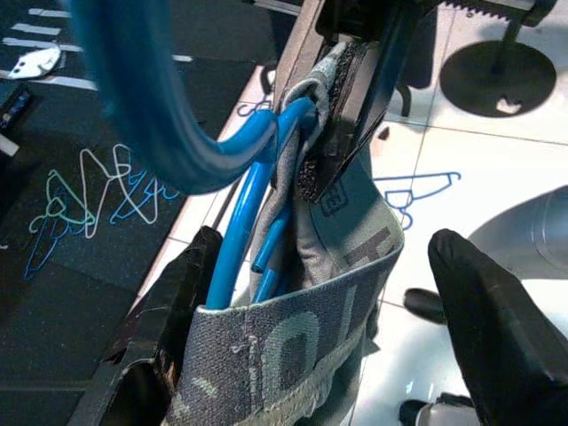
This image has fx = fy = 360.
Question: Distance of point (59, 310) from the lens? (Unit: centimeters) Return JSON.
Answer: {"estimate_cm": 99.7}

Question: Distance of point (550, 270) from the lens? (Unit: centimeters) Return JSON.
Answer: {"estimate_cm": 34.6}

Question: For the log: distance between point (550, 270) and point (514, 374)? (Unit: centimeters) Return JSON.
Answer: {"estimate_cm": 35.2}

